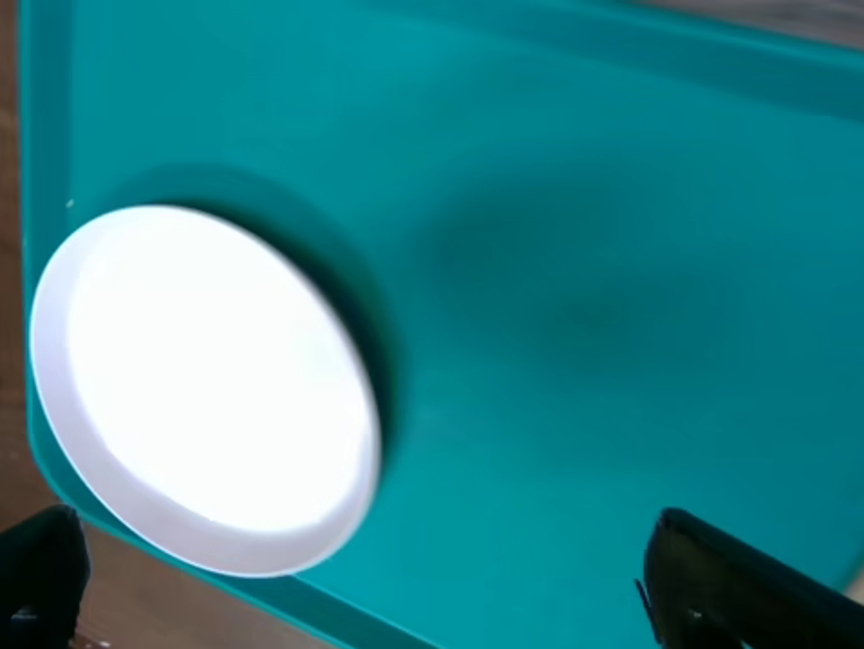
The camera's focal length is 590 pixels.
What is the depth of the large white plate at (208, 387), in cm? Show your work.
Physical size ≈ 19.6 cm
Opposite edges: (61, 245), (350, 534)
Size in the image = √((350 - 61)² + (534 - 245)²) = 409 px
Depth = focal length × physical size / size in the image = 590 × 19.6 / 409 = 28.3 cm
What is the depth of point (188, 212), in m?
0.26
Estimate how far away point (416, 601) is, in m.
0.30
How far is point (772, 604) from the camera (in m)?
0.07
